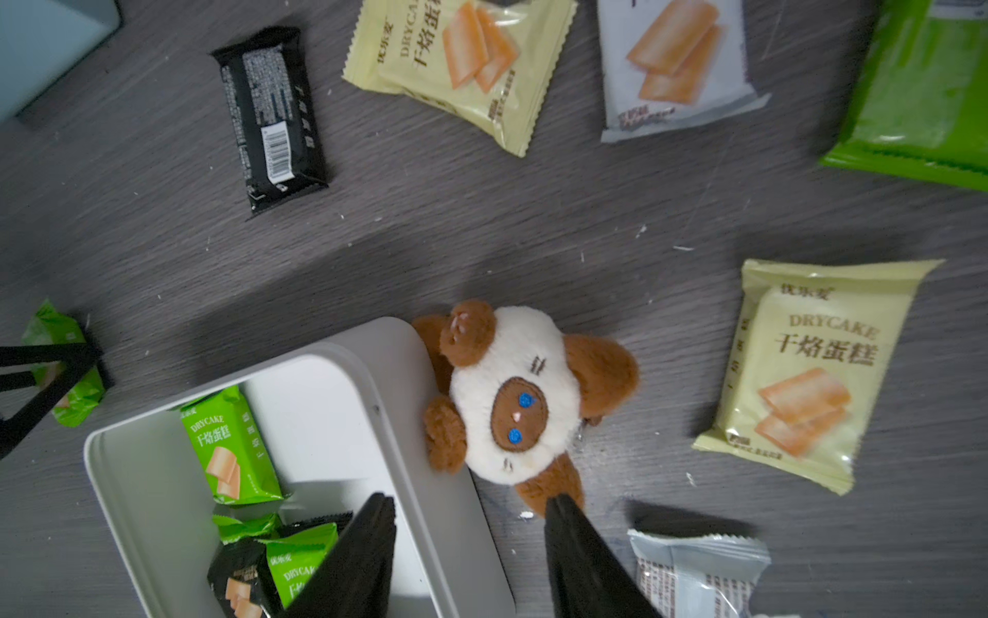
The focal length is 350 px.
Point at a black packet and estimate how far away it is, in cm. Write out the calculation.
Position in the image: (262, 65)
Opposite edges: (234, 128), (312, 108)
Size in pixels = √((312 - 234)² + (128 - 108)²) = 81 px
True size ≈ 4.2 cm
Distance from the camera = focal length · true size / size in pixels = 350 · 4.2 / 81 = 18.1 cm
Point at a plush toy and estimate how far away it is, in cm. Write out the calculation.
Position in the image: (530, 380)
Opposite edges: (473, 471), (543, 313)
Size in pixels = √((543 - 473)² + (471 - 313)²) = 173 px
True size ≈ 7.1 cm
Distance from the camera = focal length · true size / size in pixels = 350 · 7.1 / 173 = 14.4 cm
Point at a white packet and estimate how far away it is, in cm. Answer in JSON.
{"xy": [670, 44], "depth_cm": 12.3}
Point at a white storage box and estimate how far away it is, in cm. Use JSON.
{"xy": [341, 397], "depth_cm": 20.3}
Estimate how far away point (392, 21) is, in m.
0.15
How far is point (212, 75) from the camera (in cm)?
19.8
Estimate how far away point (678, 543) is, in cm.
15.7
